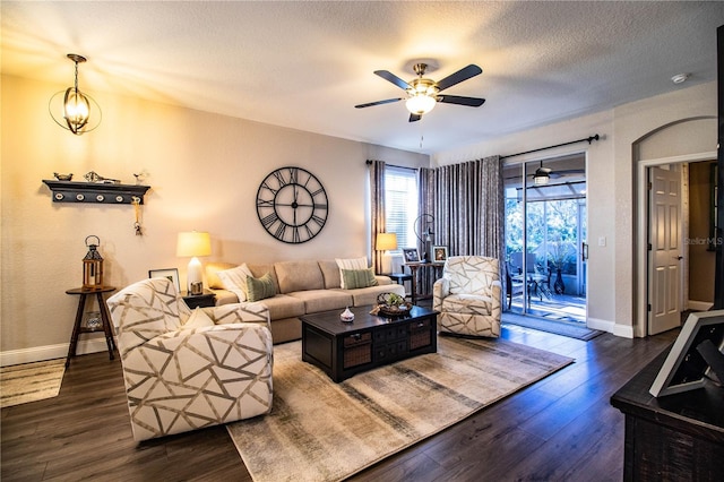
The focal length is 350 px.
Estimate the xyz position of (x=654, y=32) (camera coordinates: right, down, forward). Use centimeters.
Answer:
(228, -163, 272)

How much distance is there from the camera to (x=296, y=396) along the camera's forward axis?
2744mm

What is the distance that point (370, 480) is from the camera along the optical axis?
1.84 m

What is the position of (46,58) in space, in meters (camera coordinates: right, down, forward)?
(-2.81, -1.63, 3.11)

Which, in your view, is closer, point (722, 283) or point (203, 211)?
point (722, 283)

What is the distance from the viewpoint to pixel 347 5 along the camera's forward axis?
2371mm

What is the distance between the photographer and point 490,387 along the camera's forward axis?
113 inches

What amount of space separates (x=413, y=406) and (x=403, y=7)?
9.29 ft

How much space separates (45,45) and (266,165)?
246 cm

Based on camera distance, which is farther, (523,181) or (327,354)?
(523,181)

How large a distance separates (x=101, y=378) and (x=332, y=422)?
2.30 metres

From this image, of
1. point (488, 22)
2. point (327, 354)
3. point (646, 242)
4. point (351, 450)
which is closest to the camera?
point (351, 450)

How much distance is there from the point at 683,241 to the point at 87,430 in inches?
303

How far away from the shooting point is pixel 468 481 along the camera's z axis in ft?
5.99

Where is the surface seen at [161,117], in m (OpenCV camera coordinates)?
(-2.40, -1.48, 4.17)

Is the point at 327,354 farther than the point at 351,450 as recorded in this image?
Yes

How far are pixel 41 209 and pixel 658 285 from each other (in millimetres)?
7171

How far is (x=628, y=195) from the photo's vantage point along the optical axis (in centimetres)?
429

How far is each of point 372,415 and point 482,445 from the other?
736mm

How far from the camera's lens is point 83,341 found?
3793 mm

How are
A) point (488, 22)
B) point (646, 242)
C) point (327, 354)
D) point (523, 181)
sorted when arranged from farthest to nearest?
point (523, 181)
point (646, 242)
point (327, 354)
point (488, 22)

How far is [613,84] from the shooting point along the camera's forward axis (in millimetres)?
3688

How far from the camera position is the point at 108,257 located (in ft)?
12.8
